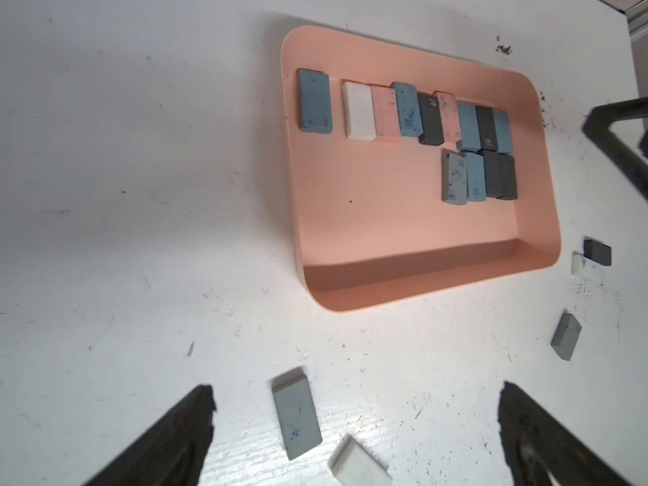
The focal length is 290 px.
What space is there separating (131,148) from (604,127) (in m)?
0.30

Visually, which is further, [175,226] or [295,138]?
[295,138]

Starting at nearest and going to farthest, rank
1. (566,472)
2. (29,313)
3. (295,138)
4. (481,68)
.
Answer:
(566,472), (29,313), (295,138), (481,68)

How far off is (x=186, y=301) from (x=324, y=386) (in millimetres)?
113

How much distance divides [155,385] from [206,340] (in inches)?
1.37

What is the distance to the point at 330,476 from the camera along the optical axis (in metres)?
0.22

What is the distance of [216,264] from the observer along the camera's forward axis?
209 mm

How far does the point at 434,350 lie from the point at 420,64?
23.9 cm

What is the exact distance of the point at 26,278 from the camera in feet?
0.58

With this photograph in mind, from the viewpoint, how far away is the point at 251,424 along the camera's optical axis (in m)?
0.21

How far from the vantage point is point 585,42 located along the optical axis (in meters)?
0.39

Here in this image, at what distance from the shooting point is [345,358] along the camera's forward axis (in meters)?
0.23

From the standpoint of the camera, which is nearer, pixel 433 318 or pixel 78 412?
pixel 78 412

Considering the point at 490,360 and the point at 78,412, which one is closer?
the point at 78,412

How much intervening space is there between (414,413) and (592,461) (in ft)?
0.69

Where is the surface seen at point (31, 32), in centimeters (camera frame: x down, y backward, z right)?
(-11.6, -18.7, -17.1)

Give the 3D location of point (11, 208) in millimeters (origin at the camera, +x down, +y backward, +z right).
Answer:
(-18, -179, -169)

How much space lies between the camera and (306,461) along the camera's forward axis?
219mm

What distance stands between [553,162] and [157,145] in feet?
1.40

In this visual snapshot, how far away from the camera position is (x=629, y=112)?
0.15 meters

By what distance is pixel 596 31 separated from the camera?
409 millimetres

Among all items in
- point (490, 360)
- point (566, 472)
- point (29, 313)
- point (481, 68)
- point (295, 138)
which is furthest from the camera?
point (490, 360)

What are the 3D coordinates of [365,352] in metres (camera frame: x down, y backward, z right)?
(0.083, -0.239, 0.035)
